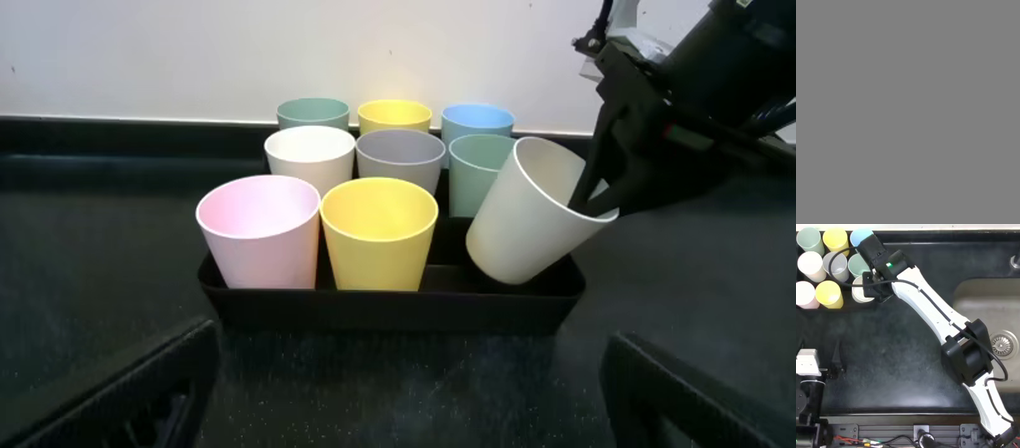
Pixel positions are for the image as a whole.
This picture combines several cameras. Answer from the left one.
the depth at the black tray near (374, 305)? 260 millimetres or so.
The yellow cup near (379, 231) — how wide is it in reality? It measures about 66 millimetres.
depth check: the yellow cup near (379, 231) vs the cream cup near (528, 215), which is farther The yellow cup is farther.
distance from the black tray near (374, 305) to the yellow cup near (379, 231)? Approximately 62 millimetres.
